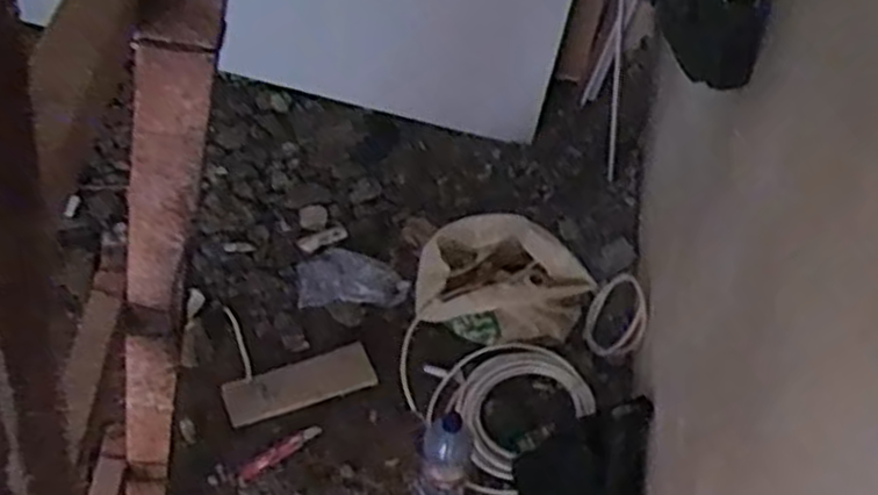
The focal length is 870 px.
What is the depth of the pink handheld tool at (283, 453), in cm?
164.0
